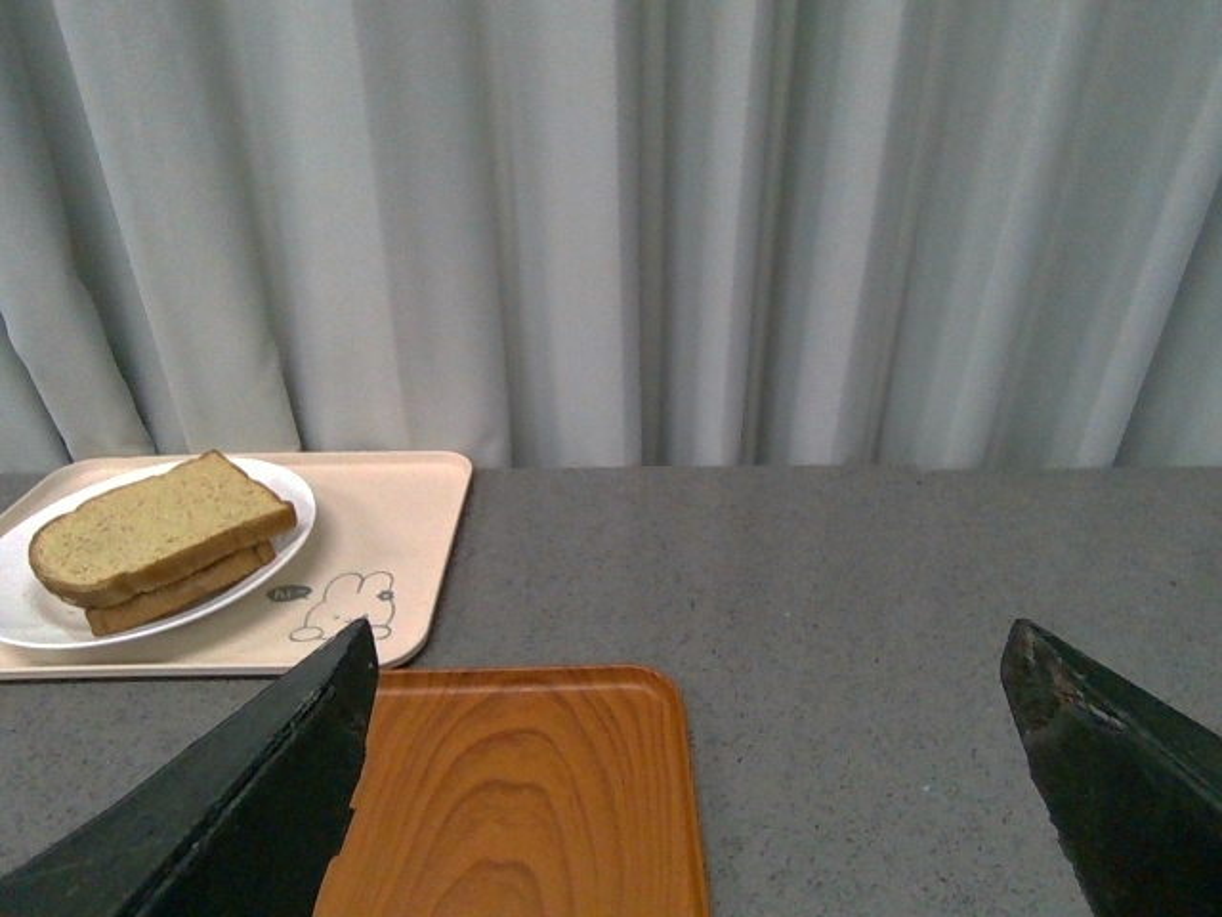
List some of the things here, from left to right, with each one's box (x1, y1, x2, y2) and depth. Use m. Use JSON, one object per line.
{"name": "white plate", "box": [0, 458, 315, 651], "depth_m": 0.516}
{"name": "beige tray", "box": [0, 453, 472, 680], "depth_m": 0.602}
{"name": "gray curtain", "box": [0, 0, 1222, 470], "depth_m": 0.644}
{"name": "bread slice", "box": [29, 451, 296, 608], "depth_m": 0.496}
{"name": "bread slice", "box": [86, 543, 275, 636], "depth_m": 0.492}
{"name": "brown wooden cutting board", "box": [315, 667, 708, 917], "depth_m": 0.403}

